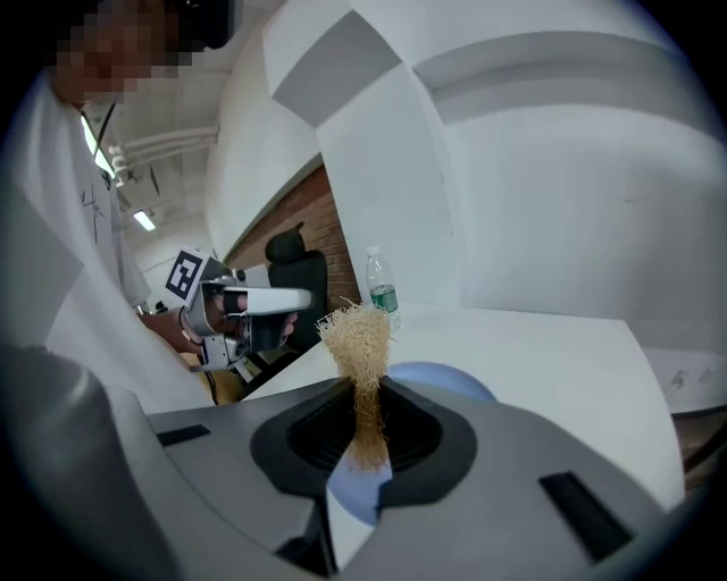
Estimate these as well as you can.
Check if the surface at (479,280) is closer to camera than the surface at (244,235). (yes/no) yes
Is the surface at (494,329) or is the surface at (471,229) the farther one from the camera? the surface at (471,229)
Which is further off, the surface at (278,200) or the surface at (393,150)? the surface at (278,200)
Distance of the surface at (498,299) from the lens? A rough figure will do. 558 mm
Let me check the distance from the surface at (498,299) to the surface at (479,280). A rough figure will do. 100 mm
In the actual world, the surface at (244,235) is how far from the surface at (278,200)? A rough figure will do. 1004 mm
